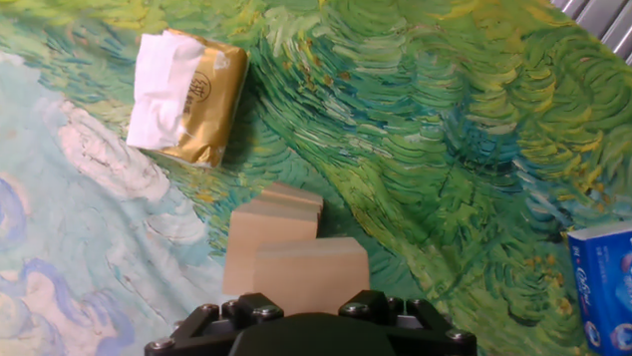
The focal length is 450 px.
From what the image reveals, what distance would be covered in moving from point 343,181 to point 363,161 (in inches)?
1.38

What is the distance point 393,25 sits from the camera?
0.540 metres

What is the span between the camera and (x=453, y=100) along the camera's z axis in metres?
0.540

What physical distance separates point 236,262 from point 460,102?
1.169 feet

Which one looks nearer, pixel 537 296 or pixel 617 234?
pixel 617 234

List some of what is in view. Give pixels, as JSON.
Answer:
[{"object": "held block", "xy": [311, 275]}]

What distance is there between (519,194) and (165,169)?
1.402 feet

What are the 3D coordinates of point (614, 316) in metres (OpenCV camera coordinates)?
(0.337, 0.156, 0.508)

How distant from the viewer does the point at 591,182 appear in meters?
0.548

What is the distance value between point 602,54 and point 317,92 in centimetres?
34.9

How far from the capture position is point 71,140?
0.541m

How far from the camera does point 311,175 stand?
1.785 ft

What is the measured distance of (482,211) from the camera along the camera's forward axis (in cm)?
54.6

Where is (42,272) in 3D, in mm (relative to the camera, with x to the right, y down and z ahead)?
(-328, 113, 546)

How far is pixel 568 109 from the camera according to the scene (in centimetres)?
54.5

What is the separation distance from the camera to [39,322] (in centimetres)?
54.8
